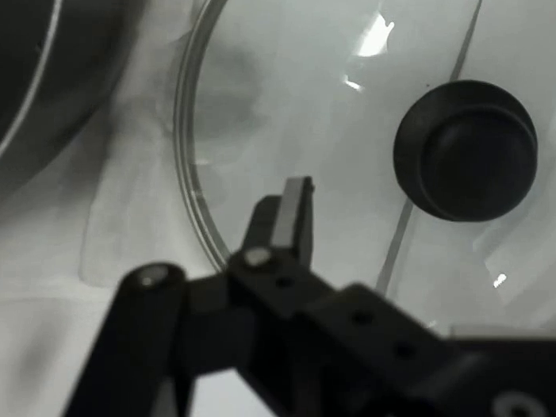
Would the left arm have the shorter reach to the black knob, if arms stood at the photo's left and right edges? No
To retreat from the black knob, should a gripper at the image's centre head right or left in the picture? Left
If you slide a sheet of paper down over the printed photo from its top edge, which of the black knob or the lid gets hidden first? The lid
Pushing a blind up over this picture from the bottom, which disappears first: the lid or the black knob? The black knob
Where would you grab the lid, its left or right side, to pull it in toward the middle of the image? Left
